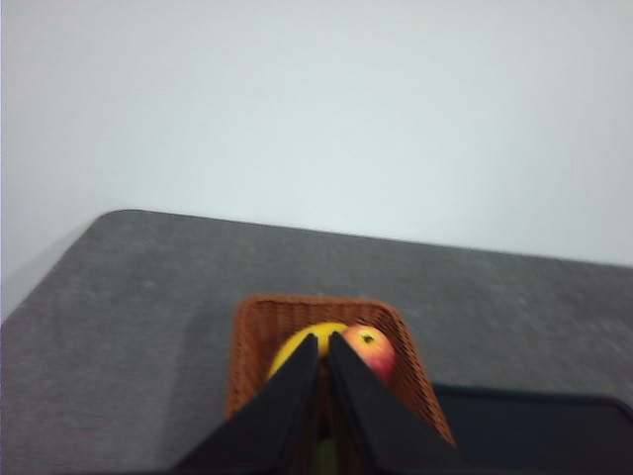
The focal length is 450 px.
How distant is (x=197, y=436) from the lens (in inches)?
16.86

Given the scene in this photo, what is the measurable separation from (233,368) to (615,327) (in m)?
0.611

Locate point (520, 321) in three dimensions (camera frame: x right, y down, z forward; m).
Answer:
(0.297, 0.126, 0.682)

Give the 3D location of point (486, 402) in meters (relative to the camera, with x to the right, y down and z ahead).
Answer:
(0.188, 0.190, 0.522)

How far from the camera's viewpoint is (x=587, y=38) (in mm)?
691

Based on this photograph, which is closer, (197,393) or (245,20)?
(197,393)

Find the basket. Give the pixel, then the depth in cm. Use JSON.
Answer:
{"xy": [259, 335], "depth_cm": 51.7}

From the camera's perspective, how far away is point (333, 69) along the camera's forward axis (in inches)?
27.15

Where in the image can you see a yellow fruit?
(296, 345)

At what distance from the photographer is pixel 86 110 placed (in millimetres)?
695

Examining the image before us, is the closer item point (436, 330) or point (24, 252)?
point (436, 330)

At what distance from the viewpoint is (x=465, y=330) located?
0.642 meters

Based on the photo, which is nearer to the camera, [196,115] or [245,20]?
[245,20]

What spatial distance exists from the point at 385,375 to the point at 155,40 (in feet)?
1.838

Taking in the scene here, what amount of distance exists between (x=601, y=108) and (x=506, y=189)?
0.633 feet

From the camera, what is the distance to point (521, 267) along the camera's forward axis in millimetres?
837

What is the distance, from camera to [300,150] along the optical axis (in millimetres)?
753

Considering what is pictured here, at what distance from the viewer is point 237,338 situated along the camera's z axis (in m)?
0.464

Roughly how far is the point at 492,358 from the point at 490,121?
386mm
